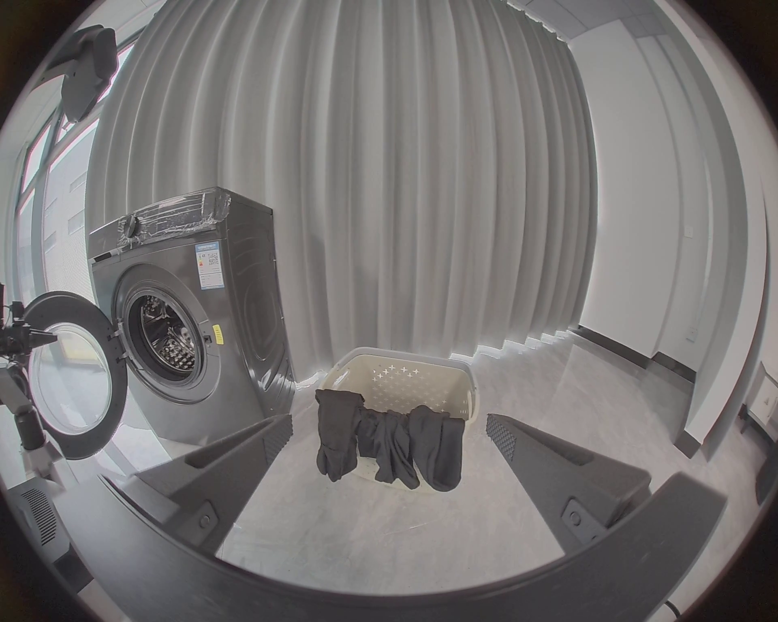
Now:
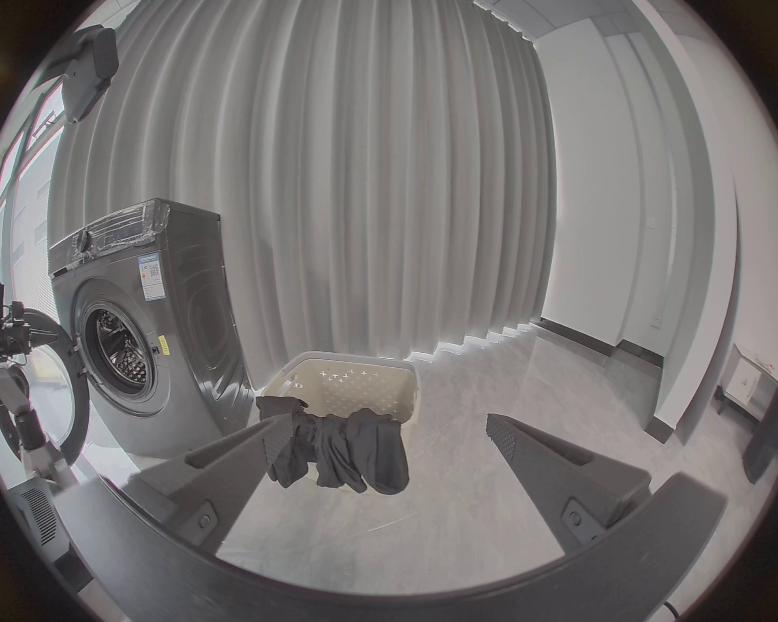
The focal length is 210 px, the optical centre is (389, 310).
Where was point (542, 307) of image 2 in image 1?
[580, 314]
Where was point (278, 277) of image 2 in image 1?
[329, 273]
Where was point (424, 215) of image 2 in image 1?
[471, 217]
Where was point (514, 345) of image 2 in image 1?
[552, 351]
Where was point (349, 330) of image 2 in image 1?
[393, 328]
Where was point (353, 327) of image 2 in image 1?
[397, 325]
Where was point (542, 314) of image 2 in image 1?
[580, 321]
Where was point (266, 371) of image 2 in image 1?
[308, 365]
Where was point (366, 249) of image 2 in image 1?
[415, 249]
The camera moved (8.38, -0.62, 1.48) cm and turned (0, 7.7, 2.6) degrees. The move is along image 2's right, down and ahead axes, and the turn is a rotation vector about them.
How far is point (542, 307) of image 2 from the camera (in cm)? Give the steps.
Same point in image 1: (580, 314)
Lens distortion: too large to triangulate
Depth ≈ 167.8 cm
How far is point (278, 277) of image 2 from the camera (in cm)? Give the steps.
Same point in image 1: (329, 273)
Lens distortion: too large to triangulate
Depth ≈ 80.8 cm
